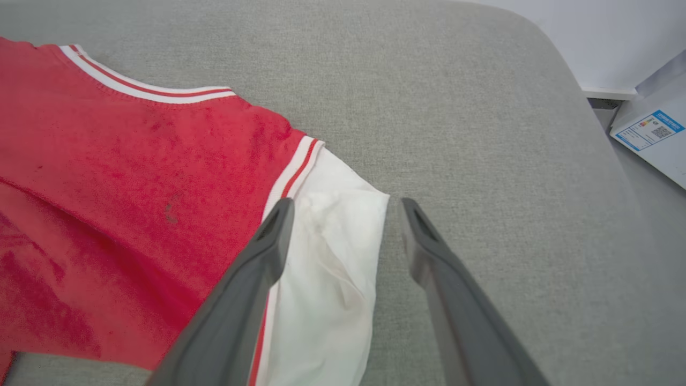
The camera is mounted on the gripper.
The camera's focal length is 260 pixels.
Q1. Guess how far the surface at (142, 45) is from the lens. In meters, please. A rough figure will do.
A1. 0.23

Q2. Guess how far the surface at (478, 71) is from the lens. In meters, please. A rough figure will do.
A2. 0.25

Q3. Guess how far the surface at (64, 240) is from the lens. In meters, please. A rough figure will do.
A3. 0.15

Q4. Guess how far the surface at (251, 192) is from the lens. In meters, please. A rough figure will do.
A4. 0.17

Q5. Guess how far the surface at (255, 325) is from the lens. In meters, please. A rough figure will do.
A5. 0.07

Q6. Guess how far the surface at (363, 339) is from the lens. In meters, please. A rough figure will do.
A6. 0.14

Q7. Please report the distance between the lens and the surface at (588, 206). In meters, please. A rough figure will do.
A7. 0.20

